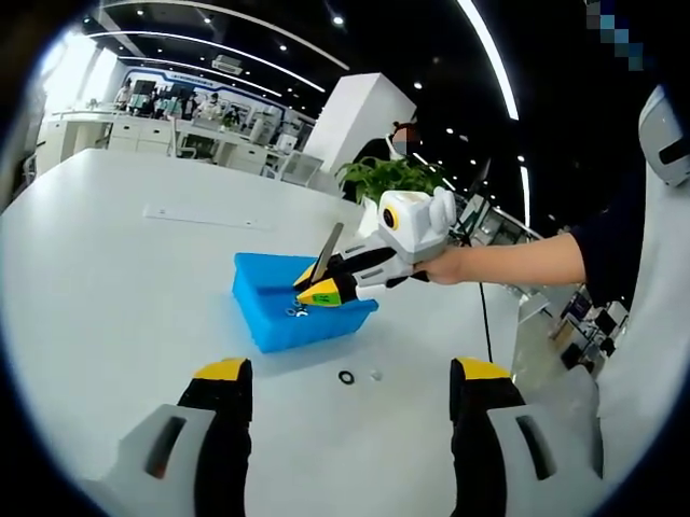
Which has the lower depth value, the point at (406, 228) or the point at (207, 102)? the point at (406, 228)
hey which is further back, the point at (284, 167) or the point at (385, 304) the point at (284, 167)
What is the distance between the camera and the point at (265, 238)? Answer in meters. approximately 0.45 m
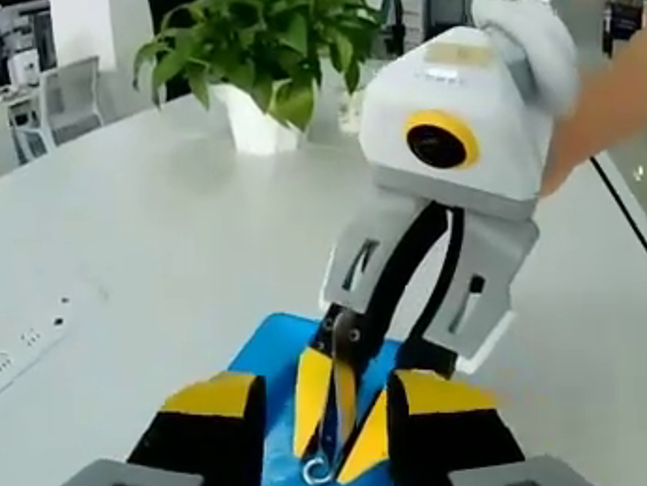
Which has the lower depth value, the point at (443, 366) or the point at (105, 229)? the point at (443, 366)
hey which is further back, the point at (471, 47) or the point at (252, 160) the point at (252, 160)
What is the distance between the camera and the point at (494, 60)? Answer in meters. approximately 0.11 m
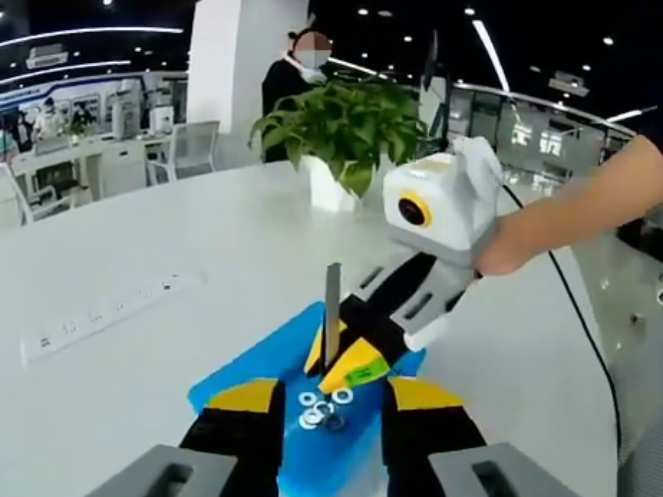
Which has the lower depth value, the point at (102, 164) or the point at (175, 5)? the point at (102, 164)
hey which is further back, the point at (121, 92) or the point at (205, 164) the point at (121, 92)
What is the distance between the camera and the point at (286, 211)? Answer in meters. approximately 0.70 m
